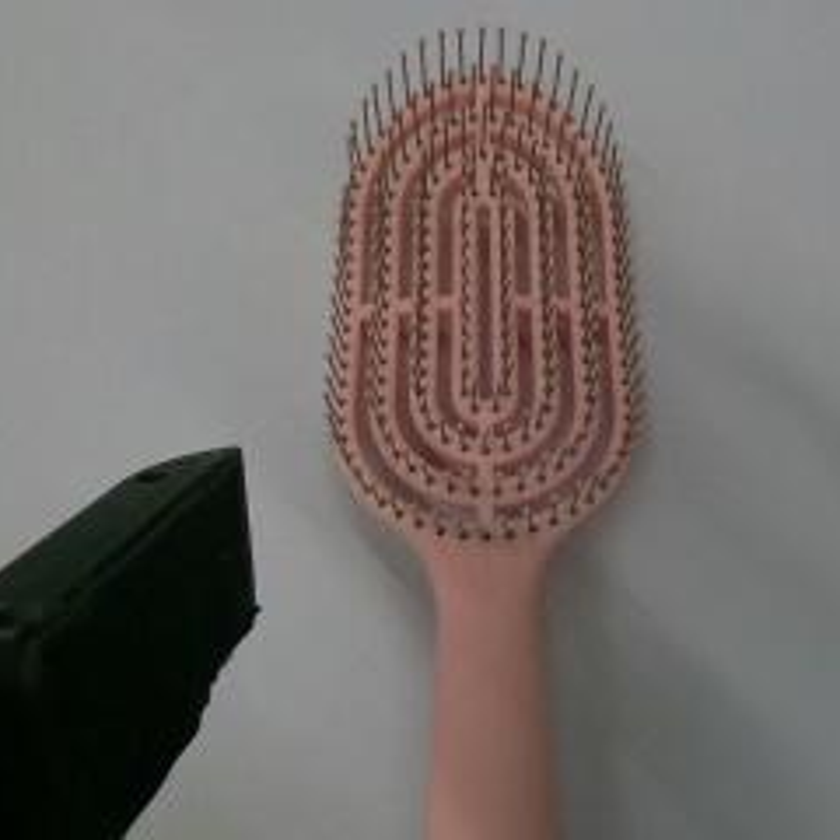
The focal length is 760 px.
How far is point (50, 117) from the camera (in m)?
0.205
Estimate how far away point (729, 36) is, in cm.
22.4
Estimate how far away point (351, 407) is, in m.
0.175
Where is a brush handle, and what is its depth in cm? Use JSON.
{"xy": [491, 789], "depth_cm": 14.2}
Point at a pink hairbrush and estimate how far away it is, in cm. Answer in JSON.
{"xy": [484, 379], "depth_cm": 17.7}
